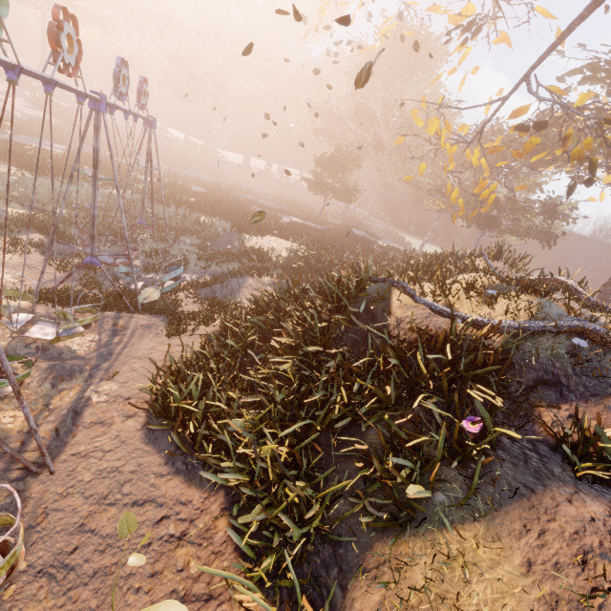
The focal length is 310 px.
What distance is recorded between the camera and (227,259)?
17.6m

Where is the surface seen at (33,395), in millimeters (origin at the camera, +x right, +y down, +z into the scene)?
(-6192, 2057, 6965)

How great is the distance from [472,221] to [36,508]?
42.0m

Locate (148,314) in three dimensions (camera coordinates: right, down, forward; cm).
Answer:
(-552, 32, 1073)

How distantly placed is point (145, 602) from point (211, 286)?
1101cm

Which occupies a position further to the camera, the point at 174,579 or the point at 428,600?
the point at 174,579

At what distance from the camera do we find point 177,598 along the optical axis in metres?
4.59

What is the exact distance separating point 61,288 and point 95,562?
28.6ft

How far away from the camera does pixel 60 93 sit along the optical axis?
173 ft

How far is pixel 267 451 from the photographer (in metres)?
5.56

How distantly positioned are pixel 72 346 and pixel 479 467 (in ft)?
33.4

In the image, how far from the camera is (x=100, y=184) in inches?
866

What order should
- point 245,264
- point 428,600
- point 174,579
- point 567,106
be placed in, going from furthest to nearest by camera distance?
point 245,264
point 567,106
point 174,579
point 428,600

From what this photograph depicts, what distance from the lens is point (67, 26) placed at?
232 inches

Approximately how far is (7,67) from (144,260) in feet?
36.2

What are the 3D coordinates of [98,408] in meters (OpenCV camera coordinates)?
(-4.69, 2.33, 6.93)

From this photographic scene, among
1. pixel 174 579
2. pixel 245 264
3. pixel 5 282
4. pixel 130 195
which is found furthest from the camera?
pixel 130 195

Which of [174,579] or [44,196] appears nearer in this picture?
[174,579]

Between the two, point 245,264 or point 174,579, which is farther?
point 245,264

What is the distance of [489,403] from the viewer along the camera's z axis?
5.90 metres

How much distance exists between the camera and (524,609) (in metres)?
3.48

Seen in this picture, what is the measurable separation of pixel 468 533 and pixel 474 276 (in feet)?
27.6

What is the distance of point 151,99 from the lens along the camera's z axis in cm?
5884
